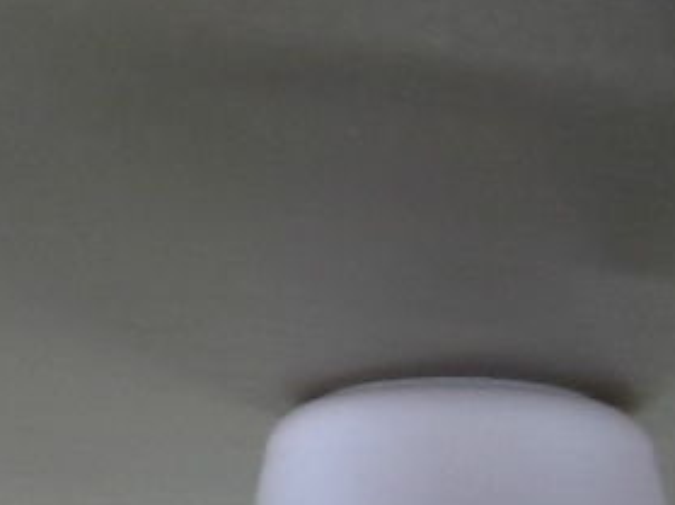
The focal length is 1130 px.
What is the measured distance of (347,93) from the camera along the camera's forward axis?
76 mm

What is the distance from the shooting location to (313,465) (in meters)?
0.14

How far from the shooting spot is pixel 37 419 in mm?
187

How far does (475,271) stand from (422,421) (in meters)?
0.04

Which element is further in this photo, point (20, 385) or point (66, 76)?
point (20, 385)

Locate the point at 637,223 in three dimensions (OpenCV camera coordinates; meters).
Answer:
(0.026, -0.003, 0.097)

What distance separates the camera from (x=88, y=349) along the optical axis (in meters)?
0.14

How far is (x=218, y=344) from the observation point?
0.14 meters

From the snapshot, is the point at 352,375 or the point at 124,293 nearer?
the point at 124,293

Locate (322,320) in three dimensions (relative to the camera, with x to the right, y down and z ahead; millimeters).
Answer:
(-2, 8, 127)

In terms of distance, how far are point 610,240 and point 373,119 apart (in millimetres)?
32

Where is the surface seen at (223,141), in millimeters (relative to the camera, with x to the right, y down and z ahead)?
(-8, -8, 84)

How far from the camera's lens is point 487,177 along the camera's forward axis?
0.09m

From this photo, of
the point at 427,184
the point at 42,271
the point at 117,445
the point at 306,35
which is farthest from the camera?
the point at 117,445

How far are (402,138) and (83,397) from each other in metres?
0.10

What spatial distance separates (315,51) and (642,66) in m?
0.02

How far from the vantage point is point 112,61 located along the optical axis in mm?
73

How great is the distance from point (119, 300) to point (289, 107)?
5.1 cm

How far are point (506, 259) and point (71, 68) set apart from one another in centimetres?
4.8

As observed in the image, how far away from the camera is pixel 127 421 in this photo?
7.35 inches

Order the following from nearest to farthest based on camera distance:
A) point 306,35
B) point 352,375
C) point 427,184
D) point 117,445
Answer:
point 306,35 < point 427,184 < point 352,375 < point 117,445

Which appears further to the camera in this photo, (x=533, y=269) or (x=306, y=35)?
(x=533, y=269)

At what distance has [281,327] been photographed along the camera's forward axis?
13.1 cm
